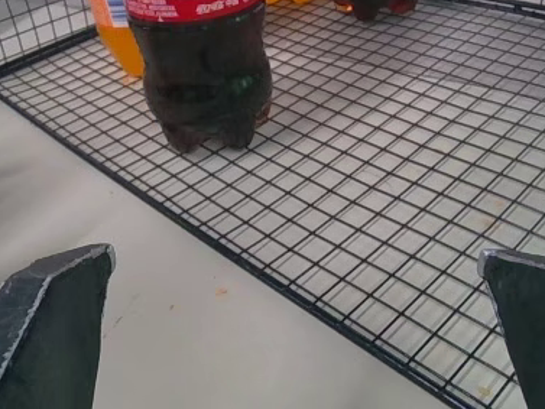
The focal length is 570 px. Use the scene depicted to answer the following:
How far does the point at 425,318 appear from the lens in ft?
0.67

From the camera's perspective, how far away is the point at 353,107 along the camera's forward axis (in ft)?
1.03

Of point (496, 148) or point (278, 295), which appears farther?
point (496, 148)

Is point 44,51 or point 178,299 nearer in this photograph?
point 178,299

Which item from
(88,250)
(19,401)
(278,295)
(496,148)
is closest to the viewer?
(19,401)

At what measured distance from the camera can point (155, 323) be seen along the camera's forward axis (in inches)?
8.33

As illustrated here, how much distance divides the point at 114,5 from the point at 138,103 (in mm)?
57

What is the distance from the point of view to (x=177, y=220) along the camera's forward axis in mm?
255

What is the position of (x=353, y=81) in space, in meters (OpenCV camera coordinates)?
(0.047, -0.072, 0.336)

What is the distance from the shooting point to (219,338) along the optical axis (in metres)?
0.20

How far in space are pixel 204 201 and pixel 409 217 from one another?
9.2 cm

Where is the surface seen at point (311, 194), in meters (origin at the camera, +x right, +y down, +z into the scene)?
(0.018, -0.005, 0.262)

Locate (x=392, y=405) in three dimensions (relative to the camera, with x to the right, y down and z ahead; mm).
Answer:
(37, 62, 179)

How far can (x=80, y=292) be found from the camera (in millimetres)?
84

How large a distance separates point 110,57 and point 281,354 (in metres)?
0.28

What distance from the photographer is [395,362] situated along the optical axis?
7.45 inches

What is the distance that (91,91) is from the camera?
14.17 inches

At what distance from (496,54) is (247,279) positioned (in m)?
0.22

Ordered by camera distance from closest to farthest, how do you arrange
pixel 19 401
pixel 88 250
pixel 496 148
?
pixel 19 401 → pixel 88 250 → pixel 496 148

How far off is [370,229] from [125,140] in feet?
0.48

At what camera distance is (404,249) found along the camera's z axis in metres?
0.23

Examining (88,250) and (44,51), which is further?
(44,51)

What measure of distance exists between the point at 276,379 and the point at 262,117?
150mm
